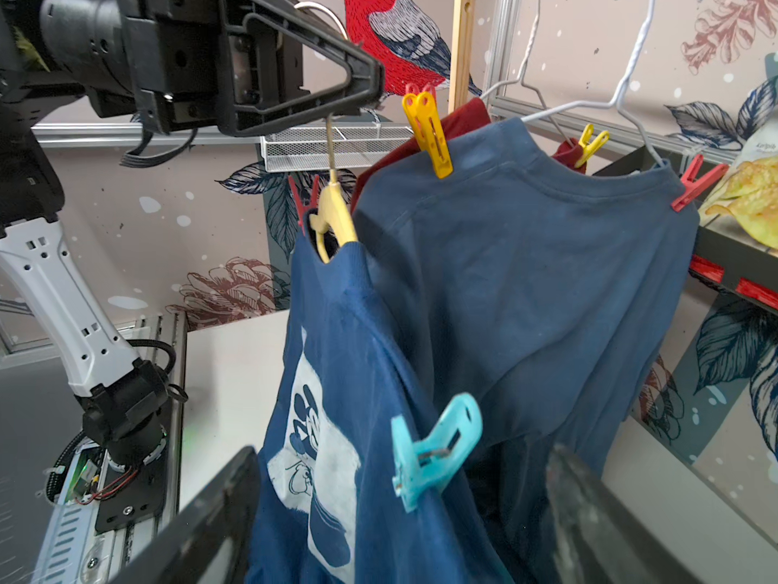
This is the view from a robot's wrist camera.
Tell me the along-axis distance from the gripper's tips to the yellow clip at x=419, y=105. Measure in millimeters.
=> 191 mm
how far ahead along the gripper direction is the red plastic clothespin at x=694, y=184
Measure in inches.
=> 11.5 in
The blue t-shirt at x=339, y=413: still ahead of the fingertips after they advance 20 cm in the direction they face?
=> nope
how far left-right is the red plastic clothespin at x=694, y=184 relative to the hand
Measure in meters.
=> 0.288 m to the right
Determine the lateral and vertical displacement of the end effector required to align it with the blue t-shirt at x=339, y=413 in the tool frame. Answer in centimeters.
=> 3.9 cm to the left and 9.4 cm down
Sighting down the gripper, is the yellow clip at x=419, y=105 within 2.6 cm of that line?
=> nope
